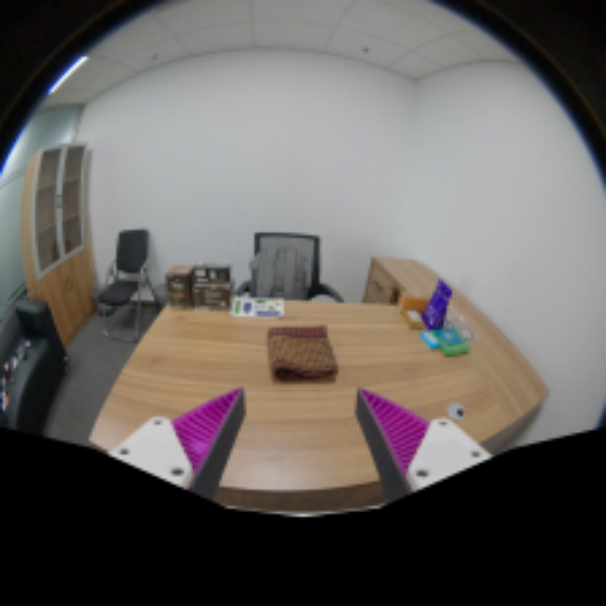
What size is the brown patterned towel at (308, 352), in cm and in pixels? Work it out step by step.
Physical size ~ 16.5 cm
Edge pixels: (271, 354), (331, 351)
Size in the image = sqrt((331 - 271)**2 + (354 - 351)**2) = 60 px
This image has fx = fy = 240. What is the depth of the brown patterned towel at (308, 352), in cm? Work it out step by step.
Depth = focal length * physical size / size in the image = 240 * 16.5 / 60 = 66.0 cm
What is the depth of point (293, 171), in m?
1.68
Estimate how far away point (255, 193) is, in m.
1.72
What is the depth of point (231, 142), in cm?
148.9
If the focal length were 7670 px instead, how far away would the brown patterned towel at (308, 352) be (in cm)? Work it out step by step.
Depth = focal length * physical size / size in the image = 7670 * 16.5 / 60 = 2109.2 cm
